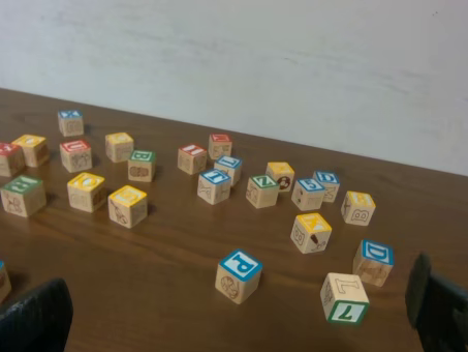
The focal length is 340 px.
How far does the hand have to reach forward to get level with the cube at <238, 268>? 16.5 centimeters
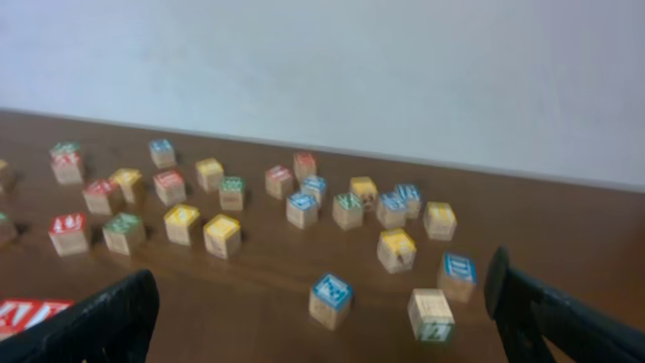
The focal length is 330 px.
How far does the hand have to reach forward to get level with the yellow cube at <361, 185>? 36.0 centimeters
